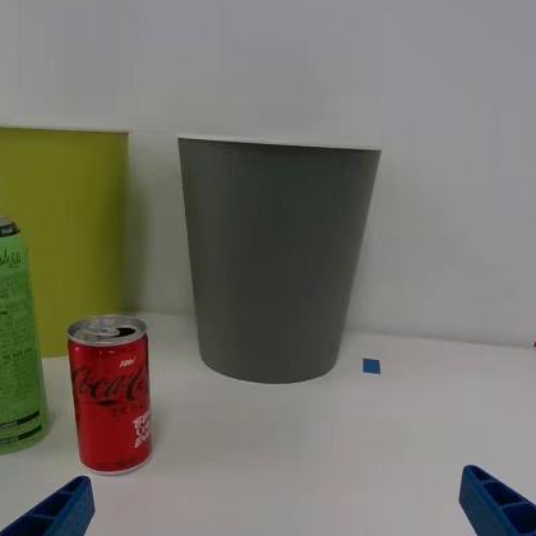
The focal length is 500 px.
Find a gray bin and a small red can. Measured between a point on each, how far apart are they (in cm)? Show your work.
Gray bin: pixel (280, 263), depth ~ 45.8 cm
Small red can: pixel (110, 394), depth ~ 33.2 cm
Difference in the image plane ~ 15.5 cm
Depth difference = 45.8 - 33.2 = 12.6 cm
Total distance = sqrt(difference in the image plane**2 + depth difference**2) = sqrt(15.5**2 + 12.6**2) = 20.0 cm
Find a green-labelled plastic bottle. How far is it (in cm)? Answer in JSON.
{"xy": [1, 340], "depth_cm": 34.2}
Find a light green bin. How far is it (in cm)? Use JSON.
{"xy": [63, 226], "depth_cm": 48.8}
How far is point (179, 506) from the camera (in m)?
0.34
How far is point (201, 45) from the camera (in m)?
0.56
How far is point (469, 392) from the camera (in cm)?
52.3
